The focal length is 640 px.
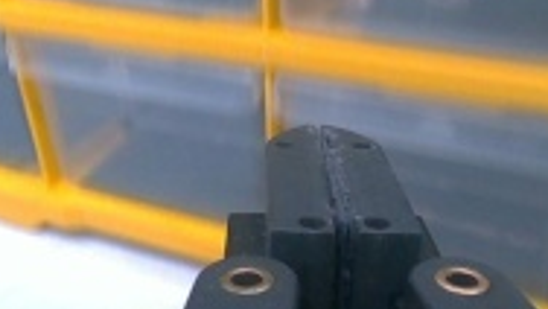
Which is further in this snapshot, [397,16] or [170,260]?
[170,260]

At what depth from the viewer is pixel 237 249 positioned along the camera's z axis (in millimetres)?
93

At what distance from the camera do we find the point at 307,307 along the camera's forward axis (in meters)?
0.085

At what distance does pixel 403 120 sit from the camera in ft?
0.689

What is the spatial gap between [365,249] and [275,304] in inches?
0.70

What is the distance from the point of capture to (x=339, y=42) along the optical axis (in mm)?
212

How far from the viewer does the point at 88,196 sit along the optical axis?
0.993ft

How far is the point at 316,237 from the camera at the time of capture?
82 mm

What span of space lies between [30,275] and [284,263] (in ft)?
0.826

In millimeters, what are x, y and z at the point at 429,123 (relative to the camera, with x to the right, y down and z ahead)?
(51, -10, 207)

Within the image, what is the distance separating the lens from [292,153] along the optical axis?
0.115 meters

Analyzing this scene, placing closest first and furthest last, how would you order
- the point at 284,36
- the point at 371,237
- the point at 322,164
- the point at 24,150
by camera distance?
the point at 371,237, the point at 322,164, the point at 284,36, the point at 24,150

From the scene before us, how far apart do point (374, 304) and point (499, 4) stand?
13.2cm

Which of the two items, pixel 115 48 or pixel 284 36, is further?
pixel 115 48

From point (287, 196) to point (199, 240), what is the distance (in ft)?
0.632

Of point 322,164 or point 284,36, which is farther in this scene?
point 284,36

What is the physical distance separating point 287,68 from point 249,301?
0.156 meters

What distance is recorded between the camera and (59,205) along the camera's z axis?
11.98 inches

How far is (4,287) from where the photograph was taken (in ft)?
0.948

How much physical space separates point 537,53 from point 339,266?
0.432 ft

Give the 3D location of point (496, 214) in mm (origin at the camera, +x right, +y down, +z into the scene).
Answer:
(78, 21, 221)

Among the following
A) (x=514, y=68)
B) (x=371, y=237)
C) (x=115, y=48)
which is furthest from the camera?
(x=115, y=48)

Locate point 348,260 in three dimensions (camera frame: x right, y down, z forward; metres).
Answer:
(0.010, 0.014, 0.085)
